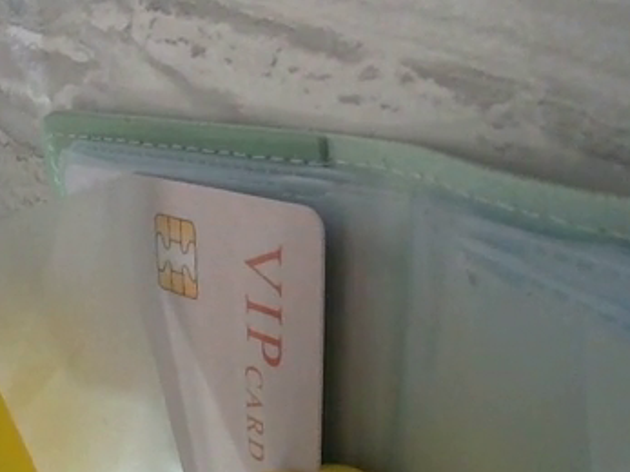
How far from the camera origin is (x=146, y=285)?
0.107 meters

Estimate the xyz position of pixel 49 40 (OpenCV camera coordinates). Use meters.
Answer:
(-0.048, -0.035, 0.126)

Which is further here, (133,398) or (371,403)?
(133,398)

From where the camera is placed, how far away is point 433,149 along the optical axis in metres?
0.082

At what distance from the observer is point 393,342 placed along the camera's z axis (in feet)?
0.287

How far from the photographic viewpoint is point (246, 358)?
9.5cm

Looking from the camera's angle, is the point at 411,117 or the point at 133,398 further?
the point at 133,398

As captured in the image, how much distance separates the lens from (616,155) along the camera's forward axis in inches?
2.74

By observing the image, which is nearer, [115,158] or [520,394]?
[520,394]

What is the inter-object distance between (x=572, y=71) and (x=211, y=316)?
0.183 ft

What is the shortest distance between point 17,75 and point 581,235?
4.35 inches

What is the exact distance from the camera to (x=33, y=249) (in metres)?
0.107

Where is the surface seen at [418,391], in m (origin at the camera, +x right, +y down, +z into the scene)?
(0.013, 0.019, 0.086)

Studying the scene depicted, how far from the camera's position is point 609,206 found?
0.233 ft

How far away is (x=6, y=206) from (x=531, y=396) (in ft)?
0.387

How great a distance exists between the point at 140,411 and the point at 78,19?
67 millimetres

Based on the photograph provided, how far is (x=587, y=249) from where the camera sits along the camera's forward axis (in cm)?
7.1

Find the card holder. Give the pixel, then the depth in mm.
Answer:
(204, 135), 106 mm
